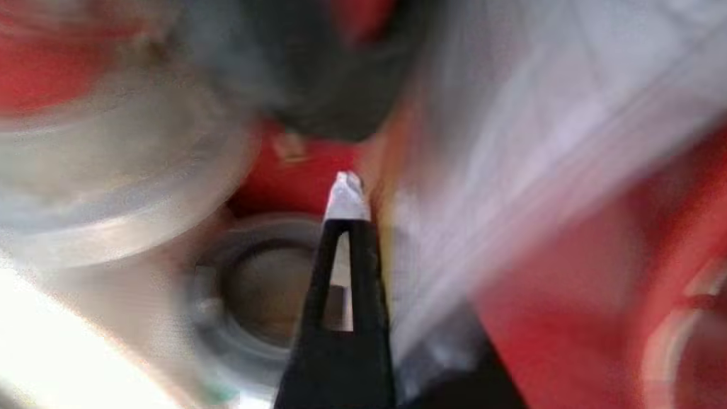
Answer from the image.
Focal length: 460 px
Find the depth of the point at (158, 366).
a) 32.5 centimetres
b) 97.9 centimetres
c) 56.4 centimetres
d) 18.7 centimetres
d) 18.7 centimetres
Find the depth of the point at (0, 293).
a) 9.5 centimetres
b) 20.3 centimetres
b) 20.3 centimetres
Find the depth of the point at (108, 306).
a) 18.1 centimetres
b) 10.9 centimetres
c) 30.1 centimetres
a) 18.1 centimetres
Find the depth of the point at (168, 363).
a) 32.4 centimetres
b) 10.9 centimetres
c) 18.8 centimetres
c) 18.8 centimetres
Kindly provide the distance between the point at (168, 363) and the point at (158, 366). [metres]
0.004 metres
